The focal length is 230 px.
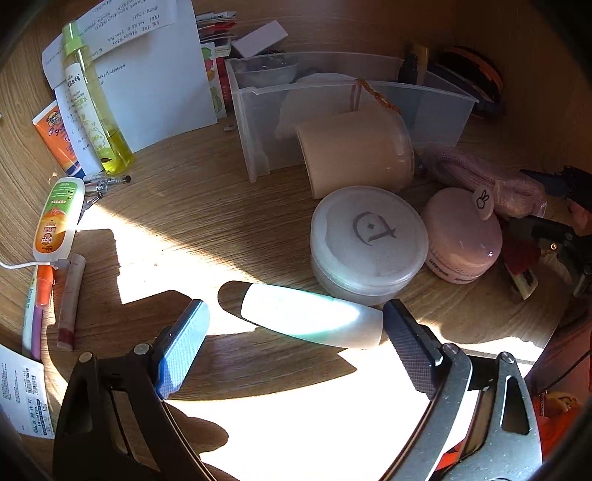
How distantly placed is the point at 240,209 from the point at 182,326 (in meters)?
0.100

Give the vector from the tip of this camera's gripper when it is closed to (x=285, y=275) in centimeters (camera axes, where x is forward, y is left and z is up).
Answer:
(0.2, 0.7, 1.4)

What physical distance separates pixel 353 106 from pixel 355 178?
67 mm

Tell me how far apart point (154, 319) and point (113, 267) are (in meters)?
0.067

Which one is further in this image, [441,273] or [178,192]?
[178,192]

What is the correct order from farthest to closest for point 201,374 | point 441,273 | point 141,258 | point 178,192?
point 178,192 → point 141,258 → point 441,273 → point 201,374

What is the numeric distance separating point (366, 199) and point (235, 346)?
10.9cm

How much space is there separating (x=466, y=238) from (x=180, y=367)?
0.506 feet

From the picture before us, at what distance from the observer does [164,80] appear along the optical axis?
0.179 m

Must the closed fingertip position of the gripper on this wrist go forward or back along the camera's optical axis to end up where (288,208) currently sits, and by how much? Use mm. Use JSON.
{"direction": "forward", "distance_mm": 31}

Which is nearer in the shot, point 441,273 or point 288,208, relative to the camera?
point 441,273

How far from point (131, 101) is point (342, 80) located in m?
0.244

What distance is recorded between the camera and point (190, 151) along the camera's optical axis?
216mm

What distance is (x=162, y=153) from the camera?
0.221 m

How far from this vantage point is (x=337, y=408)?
88 millimetres

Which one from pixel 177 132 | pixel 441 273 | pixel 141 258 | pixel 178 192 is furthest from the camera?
pixel 177 132

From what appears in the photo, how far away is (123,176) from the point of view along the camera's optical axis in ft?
0.630

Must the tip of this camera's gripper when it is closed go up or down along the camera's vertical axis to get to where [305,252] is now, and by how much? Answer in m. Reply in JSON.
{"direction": "up", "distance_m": 0.027}

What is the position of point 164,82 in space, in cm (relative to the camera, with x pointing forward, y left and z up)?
(18.1, 15.2, 18.0)

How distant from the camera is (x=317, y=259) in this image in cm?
11.0

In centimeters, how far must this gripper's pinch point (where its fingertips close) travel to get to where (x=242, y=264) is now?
3.9

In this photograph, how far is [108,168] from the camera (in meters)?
0.198

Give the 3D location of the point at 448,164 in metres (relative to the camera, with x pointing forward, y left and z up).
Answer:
(0.140, -0.117, 0.058)

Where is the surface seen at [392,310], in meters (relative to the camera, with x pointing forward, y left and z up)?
(0.097, -0.045, -0.034)

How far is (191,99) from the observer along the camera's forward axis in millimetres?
213

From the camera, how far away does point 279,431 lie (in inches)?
3.22
